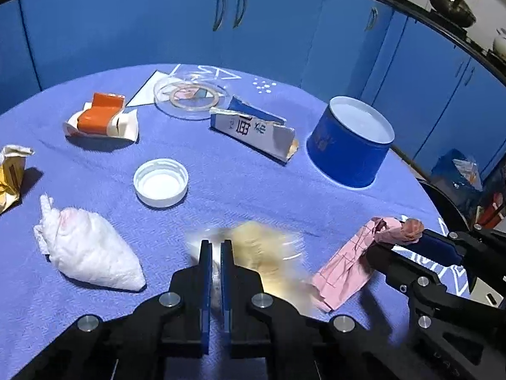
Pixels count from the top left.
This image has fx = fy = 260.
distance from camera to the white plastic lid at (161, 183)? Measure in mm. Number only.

190

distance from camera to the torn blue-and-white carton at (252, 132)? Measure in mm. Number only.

228

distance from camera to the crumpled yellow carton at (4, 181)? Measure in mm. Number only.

157

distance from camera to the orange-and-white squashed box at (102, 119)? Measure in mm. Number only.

199

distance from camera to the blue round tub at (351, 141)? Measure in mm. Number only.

193

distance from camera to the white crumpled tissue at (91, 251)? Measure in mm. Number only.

134

